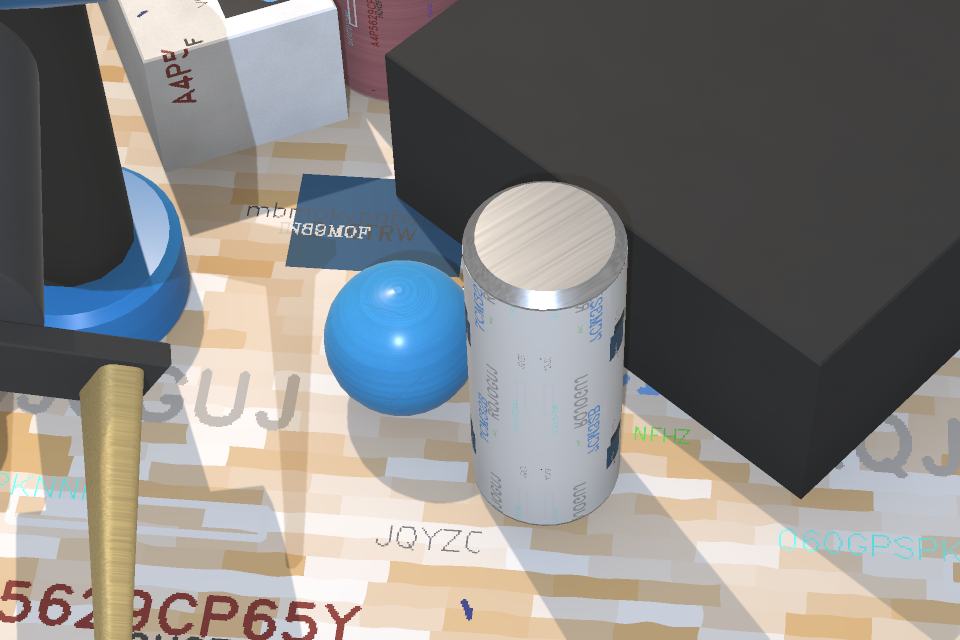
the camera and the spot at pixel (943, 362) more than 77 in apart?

no

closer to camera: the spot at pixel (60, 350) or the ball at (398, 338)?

the spot at pixel (60, 350)

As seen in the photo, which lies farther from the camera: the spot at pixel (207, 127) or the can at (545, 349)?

the spot at pixel (207, 127)

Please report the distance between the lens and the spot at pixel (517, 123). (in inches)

33.7 in

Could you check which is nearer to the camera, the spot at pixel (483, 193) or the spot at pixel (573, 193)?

the spot at pixel (573, 193)

